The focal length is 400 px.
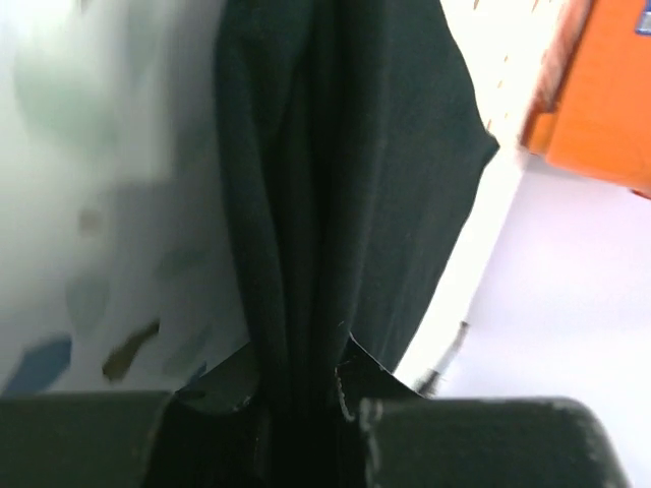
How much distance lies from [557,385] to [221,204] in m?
0.893

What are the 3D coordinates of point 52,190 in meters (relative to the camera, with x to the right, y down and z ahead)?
(-0.053, -0.011, 0.075)

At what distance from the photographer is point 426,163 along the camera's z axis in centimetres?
24.0

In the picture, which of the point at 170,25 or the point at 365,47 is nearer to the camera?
the point at 170,25

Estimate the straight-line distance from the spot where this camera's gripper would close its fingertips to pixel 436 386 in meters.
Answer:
0.678

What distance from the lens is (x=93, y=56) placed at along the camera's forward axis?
7.2 centimetres

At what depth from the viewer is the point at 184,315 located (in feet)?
0.388

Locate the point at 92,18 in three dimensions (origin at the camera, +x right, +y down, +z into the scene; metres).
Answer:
(-0.043, -0.041, 0.070)

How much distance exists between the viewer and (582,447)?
3.1cm

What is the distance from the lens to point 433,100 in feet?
0.709

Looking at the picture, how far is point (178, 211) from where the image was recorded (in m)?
0.102

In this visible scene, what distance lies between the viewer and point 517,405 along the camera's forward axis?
0.033 metres

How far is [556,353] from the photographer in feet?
2.573

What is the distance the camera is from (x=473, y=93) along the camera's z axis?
267mm

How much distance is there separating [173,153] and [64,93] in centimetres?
2.6

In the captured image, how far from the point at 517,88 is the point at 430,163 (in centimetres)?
21.3

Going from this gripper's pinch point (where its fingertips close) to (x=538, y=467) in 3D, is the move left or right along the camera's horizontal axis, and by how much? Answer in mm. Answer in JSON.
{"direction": "right", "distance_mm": 24}

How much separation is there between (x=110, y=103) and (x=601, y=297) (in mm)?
846

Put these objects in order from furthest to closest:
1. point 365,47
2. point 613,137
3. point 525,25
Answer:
point 613,137
point 525,25
point 365,47

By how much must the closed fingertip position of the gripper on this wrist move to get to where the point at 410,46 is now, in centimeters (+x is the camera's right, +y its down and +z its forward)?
(4.3, -11.3, 2.5)

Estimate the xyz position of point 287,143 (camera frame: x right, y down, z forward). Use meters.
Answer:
(-0.013, -0.030, 0.117)

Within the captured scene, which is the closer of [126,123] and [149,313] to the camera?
[126,123]

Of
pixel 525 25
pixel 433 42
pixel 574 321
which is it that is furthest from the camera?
pixel 574 321

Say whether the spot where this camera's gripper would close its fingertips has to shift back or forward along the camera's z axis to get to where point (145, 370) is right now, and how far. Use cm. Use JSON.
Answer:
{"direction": "back", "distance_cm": 3.5}

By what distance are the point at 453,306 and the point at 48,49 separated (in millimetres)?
611

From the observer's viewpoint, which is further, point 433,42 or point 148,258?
point 433,42

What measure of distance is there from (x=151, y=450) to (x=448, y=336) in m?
0.713
